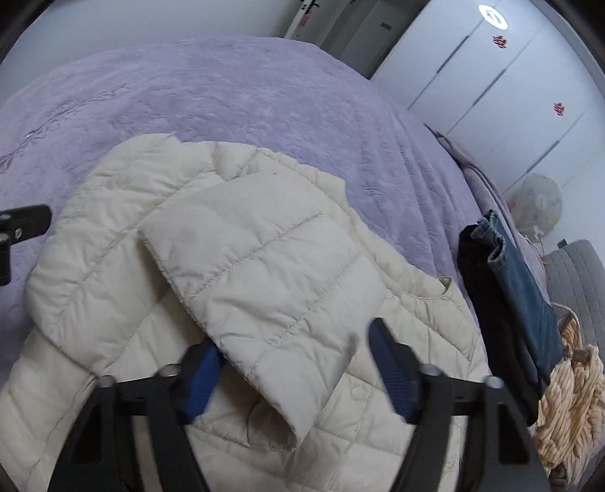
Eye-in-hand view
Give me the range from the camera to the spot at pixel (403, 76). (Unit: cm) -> 142.9 cm
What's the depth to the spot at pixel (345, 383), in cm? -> 15.7 cm
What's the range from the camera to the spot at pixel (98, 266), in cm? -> 11.5 cm
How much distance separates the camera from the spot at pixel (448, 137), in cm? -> 95.4 cm
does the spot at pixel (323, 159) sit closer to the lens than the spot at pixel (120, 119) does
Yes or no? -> no
